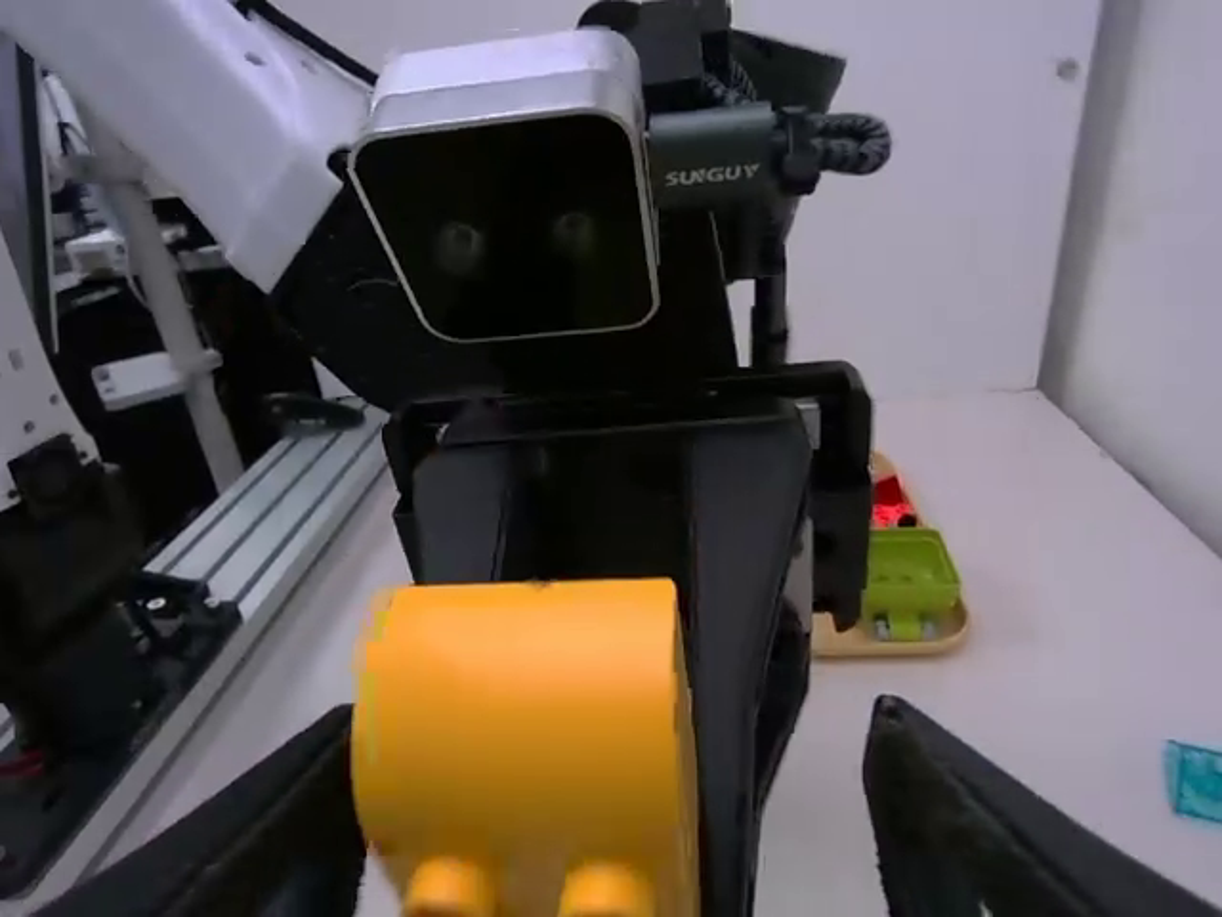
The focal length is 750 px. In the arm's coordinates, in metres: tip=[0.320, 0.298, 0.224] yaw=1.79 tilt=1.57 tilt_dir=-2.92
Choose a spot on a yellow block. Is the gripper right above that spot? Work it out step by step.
Yellow block: pixel (524, 749)
Going straight down, the gripper lands at: (618, 742)
Gap right in the image ~ -0.007 m
Gap up in the image ~ -0.018 m
Image right, in the arm's axes = (cos(yaw), sin(yaw)) = (cos(1.79), sin(1.79)) = (-0.217, 0.976)
Image up, in the arm's axes = (-sin(yaw), cos(yaw)) = (-0.976, -0.217)
Move = gap right * image right + gap up * image up = -0.007 * (-0.217, 0.976) + (-0.018) * (-0.976, -0.217) = (0.019, -0.003) m
Target = tip + move = (0.320, 0.298) + (0.019, -0.003) = (0.339, 0.295) m
Length of the move = sqrt(0.019**2 + (-0.003)**2) = 0.019 m
Lined up (within 0.02 m)? 0.019 < 0.02, so yes
